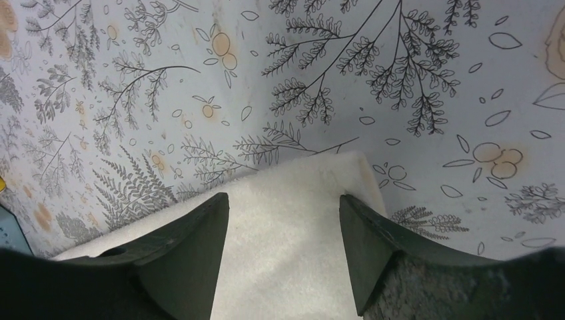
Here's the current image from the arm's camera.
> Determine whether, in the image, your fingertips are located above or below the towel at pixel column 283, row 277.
Above.
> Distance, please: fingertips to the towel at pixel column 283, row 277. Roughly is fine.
Approximately 0.08 metres.
